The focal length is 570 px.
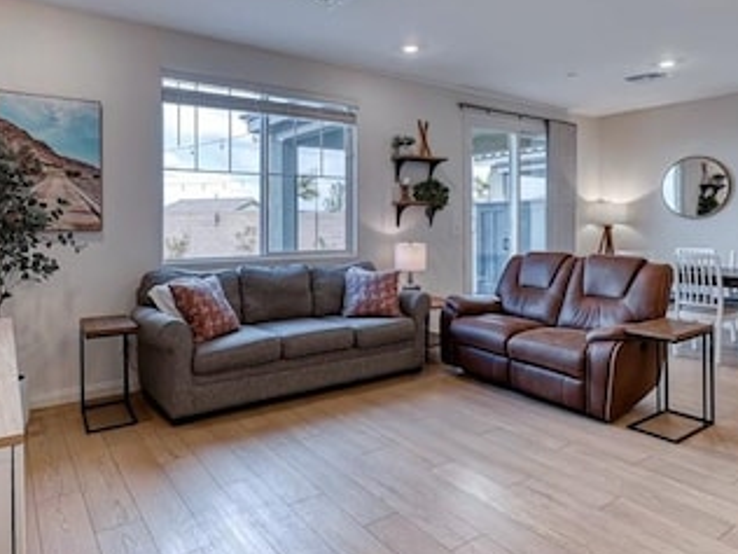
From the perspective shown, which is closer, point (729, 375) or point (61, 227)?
point (61, 227)

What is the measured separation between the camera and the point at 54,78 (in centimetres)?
360

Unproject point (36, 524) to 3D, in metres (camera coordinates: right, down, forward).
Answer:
(-1.34, 0.98, 2.36)

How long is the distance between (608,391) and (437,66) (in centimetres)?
313

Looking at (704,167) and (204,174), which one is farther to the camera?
(704,167)

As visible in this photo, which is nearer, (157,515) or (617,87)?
(157,515)

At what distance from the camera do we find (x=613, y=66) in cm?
500

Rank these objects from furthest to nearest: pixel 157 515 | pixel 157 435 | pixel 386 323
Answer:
1. pixel 386 323
2. pixel 157 435
3. pixel 157 515

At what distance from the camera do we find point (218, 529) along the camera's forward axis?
237 cm

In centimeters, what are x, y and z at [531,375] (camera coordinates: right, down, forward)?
(109, 64, 390)

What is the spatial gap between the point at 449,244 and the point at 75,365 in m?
3.64

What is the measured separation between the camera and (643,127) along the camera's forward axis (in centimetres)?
692

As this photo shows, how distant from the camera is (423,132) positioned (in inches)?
218

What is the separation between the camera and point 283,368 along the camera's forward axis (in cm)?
383

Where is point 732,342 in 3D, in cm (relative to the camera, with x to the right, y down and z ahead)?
(352, 60, 564)

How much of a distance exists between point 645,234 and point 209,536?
6408 millimetres

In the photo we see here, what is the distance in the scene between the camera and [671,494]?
8.71ft

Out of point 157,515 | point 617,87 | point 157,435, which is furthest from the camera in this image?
point 617,87

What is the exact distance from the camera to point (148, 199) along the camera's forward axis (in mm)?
4037

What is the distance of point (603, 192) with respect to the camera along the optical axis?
7455 mm

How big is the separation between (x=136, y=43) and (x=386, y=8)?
5.92ft

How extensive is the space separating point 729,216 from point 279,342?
529 cm

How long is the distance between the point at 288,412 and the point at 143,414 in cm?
91
